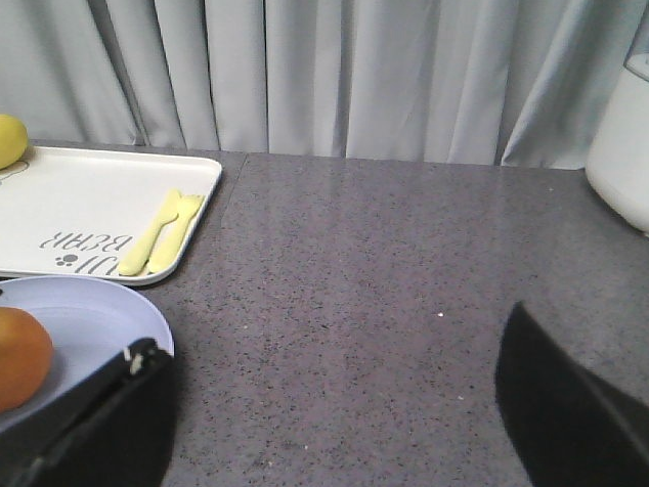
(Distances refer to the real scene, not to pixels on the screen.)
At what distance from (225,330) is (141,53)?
1.377 ft

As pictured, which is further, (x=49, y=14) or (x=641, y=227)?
(x=49, y=14)

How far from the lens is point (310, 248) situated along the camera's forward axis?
536 millimetres

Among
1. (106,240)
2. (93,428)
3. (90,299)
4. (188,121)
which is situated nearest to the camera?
(93,428)

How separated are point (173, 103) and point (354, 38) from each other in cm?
26.5

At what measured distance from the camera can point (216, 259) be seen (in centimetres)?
51.1

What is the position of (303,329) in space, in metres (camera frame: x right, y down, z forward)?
(-0.018, 0.074, 0.432)

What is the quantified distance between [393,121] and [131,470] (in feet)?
2.166

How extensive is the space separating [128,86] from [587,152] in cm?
65.2

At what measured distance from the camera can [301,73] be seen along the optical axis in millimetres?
677

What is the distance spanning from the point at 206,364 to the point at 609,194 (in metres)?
0.504

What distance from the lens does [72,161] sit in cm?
66.8

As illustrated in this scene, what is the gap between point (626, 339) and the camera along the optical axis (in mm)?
446

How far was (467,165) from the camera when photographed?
0.735 metres

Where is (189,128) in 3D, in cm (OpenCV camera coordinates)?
(-19.2, -16.4, 71.7)

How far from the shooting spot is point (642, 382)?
40.6 centimetres

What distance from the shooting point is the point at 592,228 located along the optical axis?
60.2cm

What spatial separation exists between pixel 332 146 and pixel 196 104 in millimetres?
200

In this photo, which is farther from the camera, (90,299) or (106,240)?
(106,240)

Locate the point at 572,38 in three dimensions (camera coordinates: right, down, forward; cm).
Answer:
(30.2, -25.0, 61.6)

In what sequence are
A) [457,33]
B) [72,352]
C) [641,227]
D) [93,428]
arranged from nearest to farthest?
[93,428], [72,352], [641,227], [457,33]

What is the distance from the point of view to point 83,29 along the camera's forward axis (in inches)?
24.78

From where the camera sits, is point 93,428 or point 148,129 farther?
point 148,129
